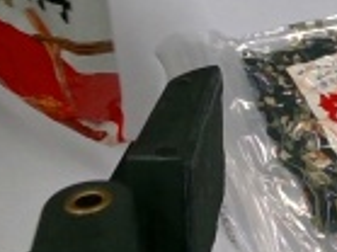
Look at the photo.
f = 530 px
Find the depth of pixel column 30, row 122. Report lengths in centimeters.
33.5
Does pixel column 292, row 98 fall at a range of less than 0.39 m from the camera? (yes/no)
yes
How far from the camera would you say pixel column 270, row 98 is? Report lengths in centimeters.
30.6
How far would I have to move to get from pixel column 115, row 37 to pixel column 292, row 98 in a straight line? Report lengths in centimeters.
13.8
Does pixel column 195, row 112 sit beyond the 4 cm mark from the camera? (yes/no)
yes
